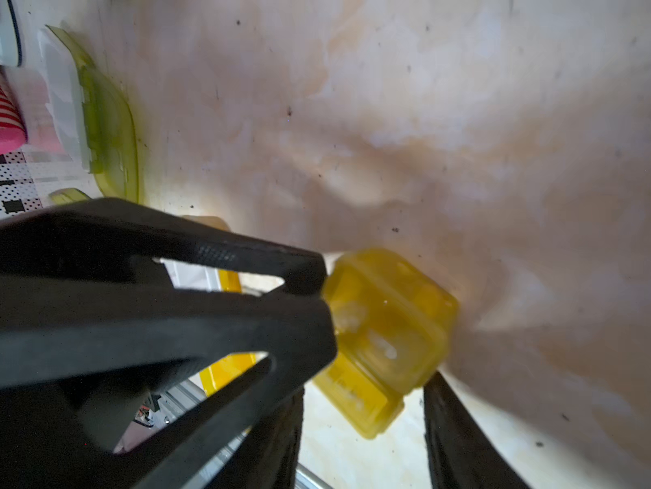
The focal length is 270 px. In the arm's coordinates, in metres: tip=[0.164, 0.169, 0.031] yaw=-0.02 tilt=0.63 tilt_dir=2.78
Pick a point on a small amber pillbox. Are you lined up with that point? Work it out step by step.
Small amber pillbox: at (385, 326)
Going straight down, the gripper lands at: (361, 395)
Error right in the image ≈ 0.006 m
Error up in the image ≈ 0.026 m
Image right, in the arm's axes = (cos(yaw), sin(yaw)) = (cos(-0.02), sin(-0.02)) = (1.000, -0.020)
Image up, in the arm's axes = (-sin(yaw), cos(yaw)) = (0.020, 1.000)
Move = error right × image right + error up × image up = 0.006 × (1.000, -0.020) + 0.026 × (0.020, 1.000) = (0.007, 0.026) m
New position = tip + move = (0.164, 0.169) + (0.007, 0.026) = (0.171, 0.195) m
Length of the move = √(0.007² + 0.026²) = 0.027 m
Lined up (within 0.02 m)? 0.027 ≥ 0.02, so no
